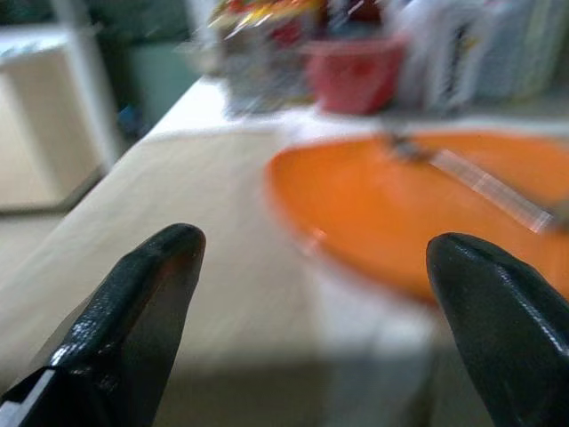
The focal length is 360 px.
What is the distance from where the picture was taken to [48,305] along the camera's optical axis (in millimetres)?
190

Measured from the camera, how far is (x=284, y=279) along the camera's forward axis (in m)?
0.195

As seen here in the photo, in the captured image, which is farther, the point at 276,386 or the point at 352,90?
the point at 352,90

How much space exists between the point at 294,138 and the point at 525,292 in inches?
13.75

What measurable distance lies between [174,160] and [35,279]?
181 mm

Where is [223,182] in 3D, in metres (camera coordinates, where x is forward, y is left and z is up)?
(0.308, 0.053, 0.026)

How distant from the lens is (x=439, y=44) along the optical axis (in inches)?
15.62

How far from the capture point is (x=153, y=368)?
0.070 metres

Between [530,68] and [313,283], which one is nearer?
[313,283]

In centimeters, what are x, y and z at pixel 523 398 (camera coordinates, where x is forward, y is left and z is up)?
(6.4, -4.2, -3.3)

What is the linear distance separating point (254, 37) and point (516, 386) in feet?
1.671

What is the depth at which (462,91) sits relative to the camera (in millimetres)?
419

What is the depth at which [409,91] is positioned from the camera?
44.6 centimetres

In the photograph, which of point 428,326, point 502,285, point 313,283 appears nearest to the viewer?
point 502,285

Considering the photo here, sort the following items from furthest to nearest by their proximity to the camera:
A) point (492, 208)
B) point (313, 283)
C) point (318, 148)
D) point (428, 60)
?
point (428, 60) → point (318, 148) → point (492, 208) → point (313, 283)

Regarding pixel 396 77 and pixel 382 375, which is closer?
pixel 382 375

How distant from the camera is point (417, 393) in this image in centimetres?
17.8

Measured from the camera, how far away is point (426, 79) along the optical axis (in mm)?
426

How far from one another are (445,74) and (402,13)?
0.276ft

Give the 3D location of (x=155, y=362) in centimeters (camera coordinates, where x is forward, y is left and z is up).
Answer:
(7.1, 2.6, -2.9)

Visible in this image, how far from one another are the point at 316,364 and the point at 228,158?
239 mm

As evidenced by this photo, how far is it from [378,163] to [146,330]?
0.268 m

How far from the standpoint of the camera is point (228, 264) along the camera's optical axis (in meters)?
0.210
